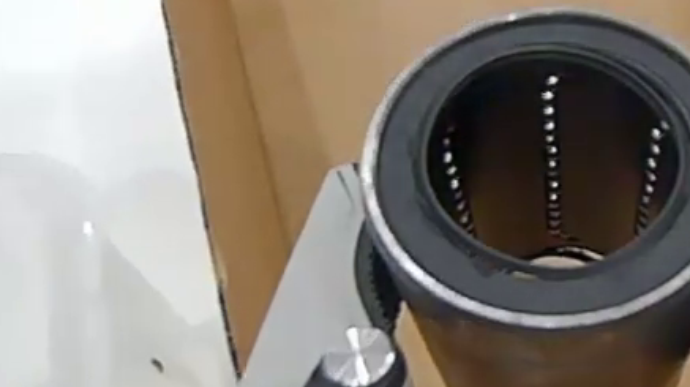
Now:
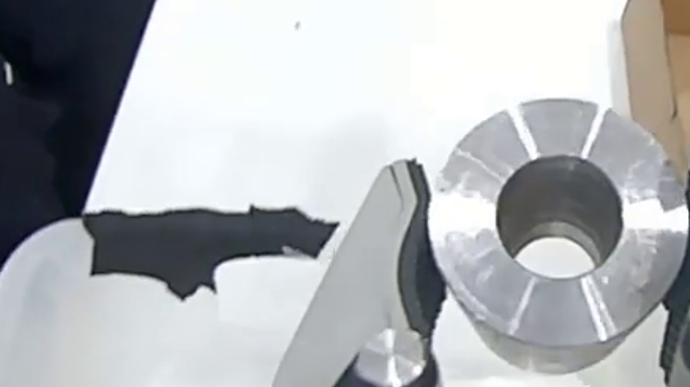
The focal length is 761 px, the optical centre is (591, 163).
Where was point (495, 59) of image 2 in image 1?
[43, 7]
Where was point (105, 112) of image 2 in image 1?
out of view
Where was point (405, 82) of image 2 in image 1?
out of view
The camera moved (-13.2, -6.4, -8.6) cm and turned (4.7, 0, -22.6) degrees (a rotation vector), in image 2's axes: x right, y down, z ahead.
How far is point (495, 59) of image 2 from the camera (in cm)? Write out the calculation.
In image 1: (43, 7)
Lens distortion: too large to triangulate
Depth ≈ 38.9 cm
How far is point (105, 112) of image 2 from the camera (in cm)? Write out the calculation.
In image 1: out of view, so can't triangulate
Depth ≈ 55.5 cm
